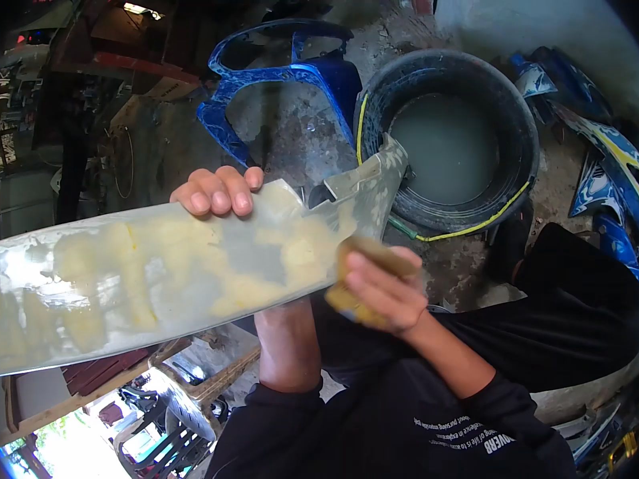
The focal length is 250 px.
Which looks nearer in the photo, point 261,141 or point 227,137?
point 227,137

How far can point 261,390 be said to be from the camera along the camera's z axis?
295mm

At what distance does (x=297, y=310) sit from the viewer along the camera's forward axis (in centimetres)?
20.2

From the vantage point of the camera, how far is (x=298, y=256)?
0.184m

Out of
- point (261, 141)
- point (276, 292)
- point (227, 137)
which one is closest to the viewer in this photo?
point (276, 292)

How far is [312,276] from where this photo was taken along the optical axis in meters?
0.186

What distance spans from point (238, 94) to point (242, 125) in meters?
0.137

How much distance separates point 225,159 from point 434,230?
777mm

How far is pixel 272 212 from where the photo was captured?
0.594 feet

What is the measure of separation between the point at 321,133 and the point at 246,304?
2.095 feet

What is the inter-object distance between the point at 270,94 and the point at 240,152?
0.849 ft

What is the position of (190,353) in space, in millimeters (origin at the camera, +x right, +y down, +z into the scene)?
(-807, 706, 1256)

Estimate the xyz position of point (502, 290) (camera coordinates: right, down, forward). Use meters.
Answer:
(0.518, 0.140, 0.544)

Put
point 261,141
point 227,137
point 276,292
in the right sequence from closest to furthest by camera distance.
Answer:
point 276,292 → point 227,137 → point 261,141

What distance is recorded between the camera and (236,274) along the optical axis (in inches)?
5.90

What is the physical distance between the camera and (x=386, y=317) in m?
0.221

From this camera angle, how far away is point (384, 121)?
0.457m

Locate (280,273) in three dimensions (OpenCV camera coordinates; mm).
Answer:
(-27, 23, 171)

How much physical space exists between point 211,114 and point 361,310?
591mm

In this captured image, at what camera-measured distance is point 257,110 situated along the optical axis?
0.753 metres

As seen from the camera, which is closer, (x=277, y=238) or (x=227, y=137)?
(x=277, y=238)

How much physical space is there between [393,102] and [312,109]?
321 mm
